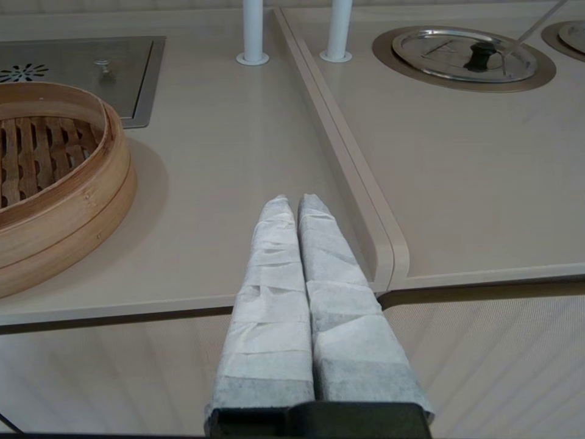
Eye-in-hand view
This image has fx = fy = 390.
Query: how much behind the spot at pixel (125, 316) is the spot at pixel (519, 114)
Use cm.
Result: Approx. 19.0 centimetres.
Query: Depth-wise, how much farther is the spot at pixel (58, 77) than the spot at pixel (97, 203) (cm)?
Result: Approx. 23.9 centimetres.
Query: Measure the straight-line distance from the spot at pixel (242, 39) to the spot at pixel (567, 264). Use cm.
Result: Approx. 55.4 centimetres.
